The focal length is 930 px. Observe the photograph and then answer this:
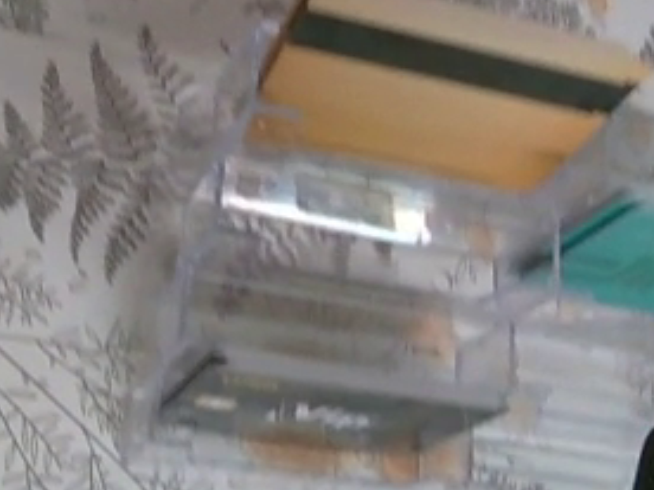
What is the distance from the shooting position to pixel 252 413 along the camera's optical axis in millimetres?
275

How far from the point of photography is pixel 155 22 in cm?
31.9

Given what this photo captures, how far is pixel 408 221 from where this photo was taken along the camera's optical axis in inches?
10.57

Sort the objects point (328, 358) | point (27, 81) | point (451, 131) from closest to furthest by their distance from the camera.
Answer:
point (451, 131) → point (27, 81) → point (328, 358)

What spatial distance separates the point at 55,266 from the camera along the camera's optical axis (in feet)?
0.933

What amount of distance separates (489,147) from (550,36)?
0.120 ft

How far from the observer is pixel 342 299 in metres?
0.323

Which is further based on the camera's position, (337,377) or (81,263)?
(81,263)

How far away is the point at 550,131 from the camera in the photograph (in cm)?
25.3

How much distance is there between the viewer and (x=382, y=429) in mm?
290

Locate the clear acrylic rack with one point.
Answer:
(347, 278)

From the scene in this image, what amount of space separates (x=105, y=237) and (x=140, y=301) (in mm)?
23

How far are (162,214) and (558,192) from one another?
122 millimetres

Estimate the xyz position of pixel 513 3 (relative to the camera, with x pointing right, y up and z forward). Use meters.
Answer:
(0.076, 0.100, 0.389)

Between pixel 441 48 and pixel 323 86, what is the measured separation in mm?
30

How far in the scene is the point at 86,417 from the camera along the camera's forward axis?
0.913ft

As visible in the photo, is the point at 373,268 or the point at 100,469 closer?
the point at 100,469

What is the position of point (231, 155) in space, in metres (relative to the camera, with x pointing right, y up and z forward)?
(-0.025, 0.024, 0.243)
